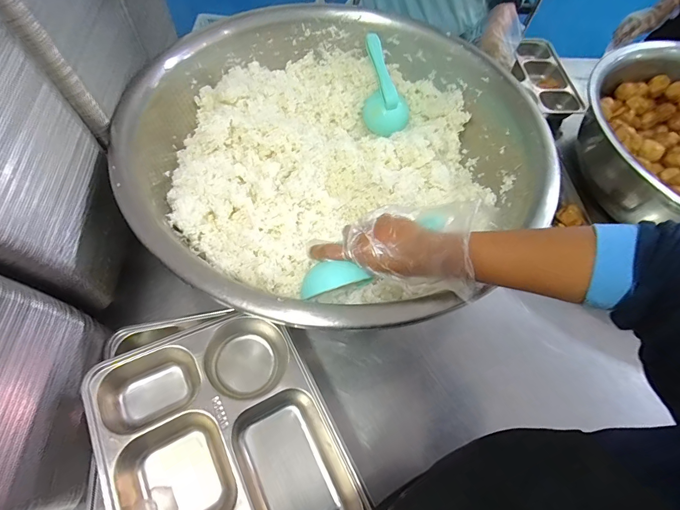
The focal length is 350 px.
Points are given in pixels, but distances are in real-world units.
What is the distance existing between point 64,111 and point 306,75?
18.15 inches

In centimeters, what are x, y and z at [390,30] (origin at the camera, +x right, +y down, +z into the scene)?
(10.5, -47.5, 72.9)

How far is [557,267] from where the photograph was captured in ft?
1.068

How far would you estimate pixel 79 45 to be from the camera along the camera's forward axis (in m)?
0.443

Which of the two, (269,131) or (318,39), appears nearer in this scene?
(269,131)

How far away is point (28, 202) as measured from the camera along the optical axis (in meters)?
0.367

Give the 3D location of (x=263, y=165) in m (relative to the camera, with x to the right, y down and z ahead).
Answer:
(-0.126, -0.148, 0.571)

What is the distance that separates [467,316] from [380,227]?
274 mm

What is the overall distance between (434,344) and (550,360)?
0.186 metres

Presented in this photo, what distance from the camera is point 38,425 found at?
35.0 centimetres

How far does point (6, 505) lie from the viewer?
303mm

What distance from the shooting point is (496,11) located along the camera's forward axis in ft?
2.843

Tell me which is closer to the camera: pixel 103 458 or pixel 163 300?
pixel 103 458

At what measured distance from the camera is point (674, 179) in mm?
696

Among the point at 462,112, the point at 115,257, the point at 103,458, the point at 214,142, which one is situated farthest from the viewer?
the point at 462,112

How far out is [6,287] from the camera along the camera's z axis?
13.12 inches

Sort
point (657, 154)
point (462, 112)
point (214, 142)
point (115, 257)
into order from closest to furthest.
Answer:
point (115, 257) → point (214, 142) → point (462, 112) → point (657, 154)

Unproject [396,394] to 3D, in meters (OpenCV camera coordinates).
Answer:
(0.087, 0.217, 0.553)

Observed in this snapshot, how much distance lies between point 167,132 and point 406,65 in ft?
1.667

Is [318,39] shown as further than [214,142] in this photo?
Yes

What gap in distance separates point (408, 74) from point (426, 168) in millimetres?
262

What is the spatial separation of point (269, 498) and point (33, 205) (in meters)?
0.413

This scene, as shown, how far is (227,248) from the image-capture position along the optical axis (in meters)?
0.497
